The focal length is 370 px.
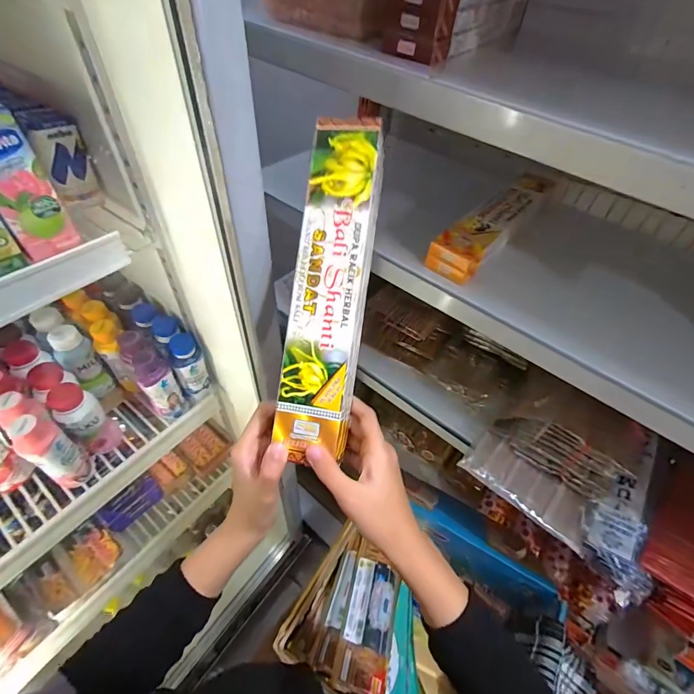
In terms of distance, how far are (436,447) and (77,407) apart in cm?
69.3

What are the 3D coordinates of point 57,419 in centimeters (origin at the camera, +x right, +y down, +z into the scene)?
(-38.8, 9.8, 50.1)

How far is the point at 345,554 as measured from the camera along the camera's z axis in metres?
0.746

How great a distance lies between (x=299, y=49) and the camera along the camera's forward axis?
0.380 metres

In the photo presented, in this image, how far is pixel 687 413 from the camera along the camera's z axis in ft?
1.380

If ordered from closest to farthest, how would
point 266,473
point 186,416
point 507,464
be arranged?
point 266,473
point 507,464
point 186,416

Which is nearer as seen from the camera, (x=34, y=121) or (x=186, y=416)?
(x=34, y=121)

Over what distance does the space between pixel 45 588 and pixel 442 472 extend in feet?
2.672

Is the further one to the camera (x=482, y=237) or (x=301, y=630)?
(x=301, y=630)

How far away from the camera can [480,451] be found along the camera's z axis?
22.66 inches

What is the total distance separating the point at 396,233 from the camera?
90.4 cm

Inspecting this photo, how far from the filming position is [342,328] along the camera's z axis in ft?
1.015

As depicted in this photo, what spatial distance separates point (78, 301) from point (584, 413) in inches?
31.93

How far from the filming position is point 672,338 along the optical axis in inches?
17.14

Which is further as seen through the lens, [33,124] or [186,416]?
[186,416]

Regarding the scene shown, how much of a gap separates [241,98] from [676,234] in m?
0.473

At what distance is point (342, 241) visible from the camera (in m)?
0.312

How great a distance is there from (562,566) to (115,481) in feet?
2.660

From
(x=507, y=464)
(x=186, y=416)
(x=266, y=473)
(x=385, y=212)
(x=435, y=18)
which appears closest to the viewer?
(x=266, y=473)

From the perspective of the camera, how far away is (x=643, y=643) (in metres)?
0.664

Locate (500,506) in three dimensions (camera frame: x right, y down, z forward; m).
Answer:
(0.320, 0.332, 0.780)

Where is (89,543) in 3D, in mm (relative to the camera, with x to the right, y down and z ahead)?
(-504, 385, 732)

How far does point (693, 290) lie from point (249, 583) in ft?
3.770
